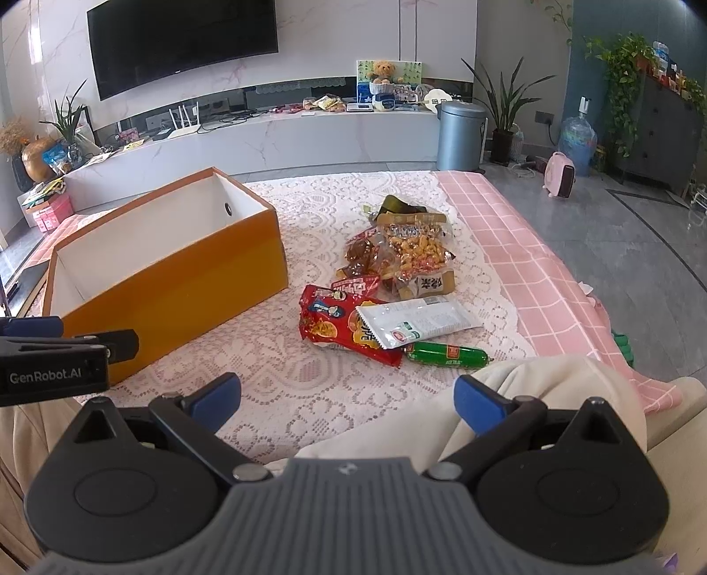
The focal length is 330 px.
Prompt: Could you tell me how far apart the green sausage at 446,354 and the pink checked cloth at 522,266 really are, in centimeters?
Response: 22.7 centimetres.

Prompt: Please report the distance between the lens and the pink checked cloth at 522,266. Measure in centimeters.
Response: 45.3 centimetres.

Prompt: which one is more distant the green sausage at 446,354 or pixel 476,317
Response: Pixel 476,317.

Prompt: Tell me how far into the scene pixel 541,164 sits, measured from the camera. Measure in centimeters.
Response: 178.3 centimetres.

